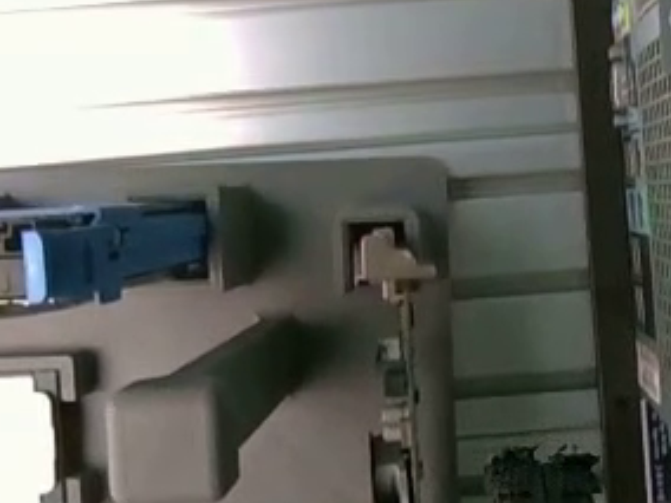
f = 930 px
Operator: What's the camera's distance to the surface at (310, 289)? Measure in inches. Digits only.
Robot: 14.6
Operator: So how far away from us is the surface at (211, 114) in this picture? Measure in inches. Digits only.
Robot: 14.9
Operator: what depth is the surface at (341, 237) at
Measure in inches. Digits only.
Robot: 12.9
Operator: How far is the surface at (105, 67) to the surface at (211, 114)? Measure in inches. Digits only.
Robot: 1.8
